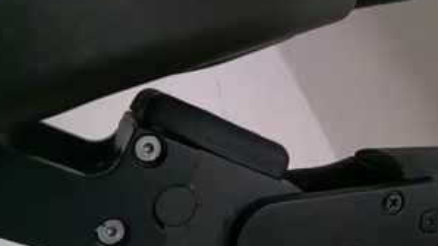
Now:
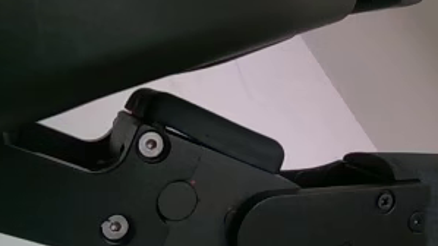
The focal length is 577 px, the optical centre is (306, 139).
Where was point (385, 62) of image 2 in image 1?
[368, 101]
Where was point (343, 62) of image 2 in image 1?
[326, 96]
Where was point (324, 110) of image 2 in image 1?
[302, 143]
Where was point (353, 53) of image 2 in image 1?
[337, 88]
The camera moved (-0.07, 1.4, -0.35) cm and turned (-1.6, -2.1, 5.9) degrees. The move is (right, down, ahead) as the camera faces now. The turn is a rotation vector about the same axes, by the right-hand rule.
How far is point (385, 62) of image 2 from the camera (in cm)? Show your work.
Same point in image 1: (368, 101)
Lens distortion: small
Without the rotation = (368, 101) rotated by (1.6, 2.1, -5.9) degrees = (385, 77)
Parallax in y = 77 - 62 = 15 px
Pixels from centre = 77 - 139 = -62 px
Depth = (focal length × move down - pixels from centre × move ahead) / parallax = (577 × 1.4 - (-62) × (-0.35)) / 15 = (807.8 - 21.7) / 15 = 786.1 / 15 = 52.4 cm
